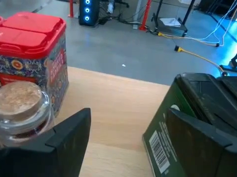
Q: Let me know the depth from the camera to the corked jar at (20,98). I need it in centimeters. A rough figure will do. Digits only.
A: 11
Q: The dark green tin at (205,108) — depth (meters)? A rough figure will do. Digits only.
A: 0.09
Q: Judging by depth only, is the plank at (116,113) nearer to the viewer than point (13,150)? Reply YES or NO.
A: NO
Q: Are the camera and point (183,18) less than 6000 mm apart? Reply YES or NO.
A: YES
